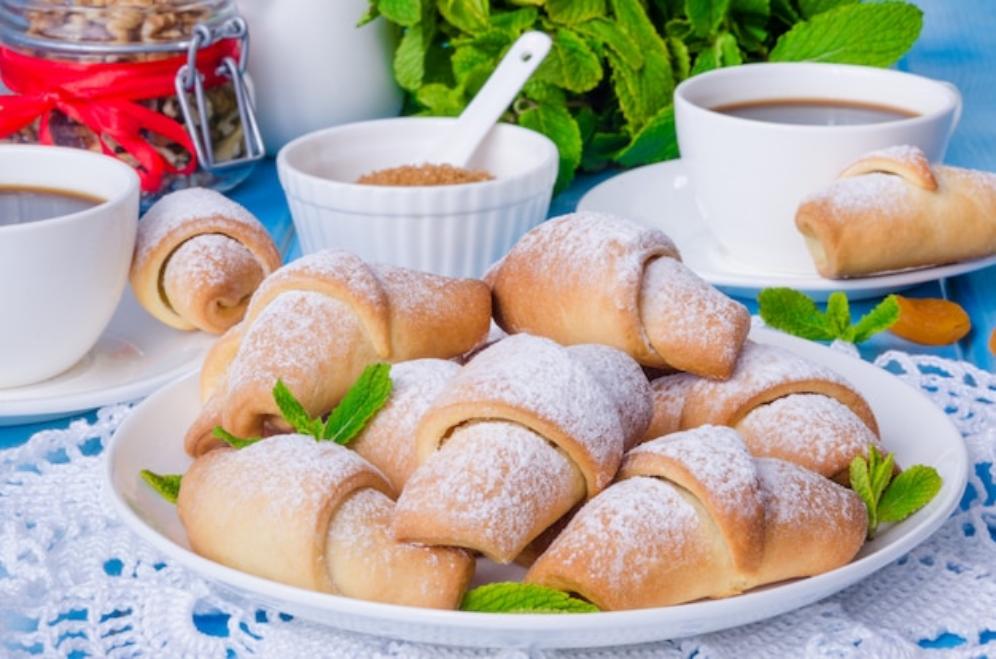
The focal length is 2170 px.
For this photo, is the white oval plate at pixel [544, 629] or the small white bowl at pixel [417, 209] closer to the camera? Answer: the white oval plate
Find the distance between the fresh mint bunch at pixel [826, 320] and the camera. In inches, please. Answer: 31.0 in
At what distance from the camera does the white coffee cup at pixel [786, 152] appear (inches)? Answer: 33.1 in
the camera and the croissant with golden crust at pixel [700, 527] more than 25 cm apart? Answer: yes
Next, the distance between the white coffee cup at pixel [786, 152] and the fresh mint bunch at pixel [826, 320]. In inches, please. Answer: 3.3 in
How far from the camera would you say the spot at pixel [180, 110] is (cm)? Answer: 92.6 cm
